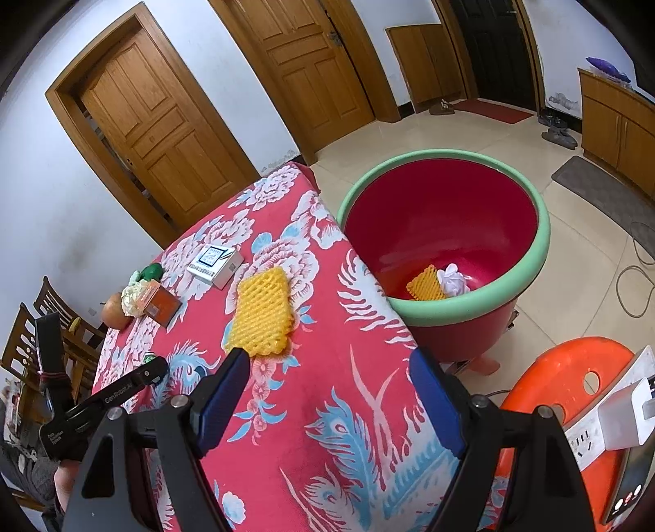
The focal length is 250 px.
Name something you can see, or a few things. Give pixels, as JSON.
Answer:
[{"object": "orange stool", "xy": [569, 380]}]

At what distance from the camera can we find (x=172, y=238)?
181.0 centimetres

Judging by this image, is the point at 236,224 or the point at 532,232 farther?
the point at 236,224

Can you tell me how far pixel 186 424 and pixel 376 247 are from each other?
0.340 meters

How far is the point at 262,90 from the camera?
1.324 m

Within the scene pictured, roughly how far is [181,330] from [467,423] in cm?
30.1

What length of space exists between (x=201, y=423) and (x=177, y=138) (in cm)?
216.2

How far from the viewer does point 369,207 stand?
1.082ft

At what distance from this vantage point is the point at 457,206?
32.9 cm

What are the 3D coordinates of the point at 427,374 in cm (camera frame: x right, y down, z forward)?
(4.1, 3.7, 9.3)

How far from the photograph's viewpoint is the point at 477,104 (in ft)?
5.310

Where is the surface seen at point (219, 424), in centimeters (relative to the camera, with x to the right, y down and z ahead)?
(-4.0, 5.1, 7.6)

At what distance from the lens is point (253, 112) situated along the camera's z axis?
55.56 inches

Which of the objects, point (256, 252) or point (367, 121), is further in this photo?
point (367, 121)

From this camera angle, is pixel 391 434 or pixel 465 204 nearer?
pixel 391 434

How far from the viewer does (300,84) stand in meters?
1.562

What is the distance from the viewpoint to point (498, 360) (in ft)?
1.809

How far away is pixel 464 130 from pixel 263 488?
202.1cm
